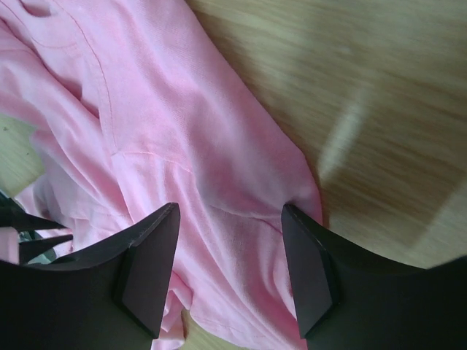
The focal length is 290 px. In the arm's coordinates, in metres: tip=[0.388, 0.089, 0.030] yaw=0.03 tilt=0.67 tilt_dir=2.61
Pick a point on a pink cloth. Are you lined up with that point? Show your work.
Pink cloth: at (147, 122)
Going straight down, the gripper lands at: (235, 203)
Error right in the image ≈ -0.069 m
Error up in the image ≈ 0.029 m
Image right, in the arm's axes = (cos(yaw), sin(yaw)) = (cos(0.03), sin(0.03)) = (1.000, 0.030)
Image up, in the arm's axes = (-sin(yaw), cos(yaw)) = (-0.030, 1.000)
Move = error right × image right + error up × image up = -0.069 × (1.000, 0.030) + 0.029 × (-0.030, 1.000) = (-0.070, 0.027) m
Target = tip + move = (0.388, 0.089) + (-0.070, 0.027) = (0.318, 0.116) m
Distance to move = √((-0.070)² + 0.027²) = 0.075 m
Lined up (within 0.02 m)? 0.075 ≥ 0.02, so no
